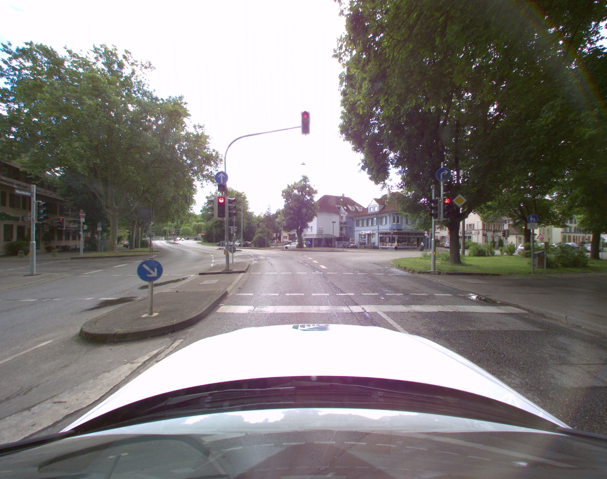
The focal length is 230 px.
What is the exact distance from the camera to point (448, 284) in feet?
25.3

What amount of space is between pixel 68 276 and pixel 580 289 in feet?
64.5

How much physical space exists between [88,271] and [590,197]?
29.6 m

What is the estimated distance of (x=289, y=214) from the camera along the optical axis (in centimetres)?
3682

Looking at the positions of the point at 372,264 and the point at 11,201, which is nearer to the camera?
the point at 372,264

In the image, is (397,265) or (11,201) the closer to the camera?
(397,265)

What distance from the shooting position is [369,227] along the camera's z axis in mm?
49873

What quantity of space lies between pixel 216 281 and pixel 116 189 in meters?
28.4

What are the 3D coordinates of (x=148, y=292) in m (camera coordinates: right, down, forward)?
(-4.89, 1.65, 7.00)

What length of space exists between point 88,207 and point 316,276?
3166cm

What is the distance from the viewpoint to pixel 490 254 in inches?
1040

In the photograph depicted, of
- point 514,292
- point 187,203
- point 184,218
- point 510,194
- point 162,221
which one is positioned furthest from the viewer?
point 162,221

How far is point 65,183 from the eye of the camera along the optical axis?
930 inches

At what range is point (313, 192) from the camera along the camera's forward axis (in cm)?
3526

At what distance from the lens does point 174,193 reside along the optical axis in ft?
105

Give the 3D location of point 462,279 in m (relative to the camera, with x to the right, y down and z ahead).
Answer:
(6.07, 1.59, 8.88)

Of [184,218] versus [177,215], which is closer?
[177,215]

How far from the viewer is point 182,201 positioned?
110 feet

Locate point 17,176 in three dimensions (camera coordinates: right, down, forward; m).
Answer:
(-30.14, -6.27, 23.56)

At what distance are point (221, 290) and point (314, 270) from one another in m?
5.70

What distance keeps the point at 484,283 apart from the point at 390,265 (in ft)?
21.1

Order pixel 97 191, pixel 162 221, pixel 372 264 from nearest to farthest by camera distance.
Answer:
1. pixel 372 264
2. pixel 97 191
3. pixel 162 221

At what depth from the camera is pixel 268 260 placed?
1674 centimetres
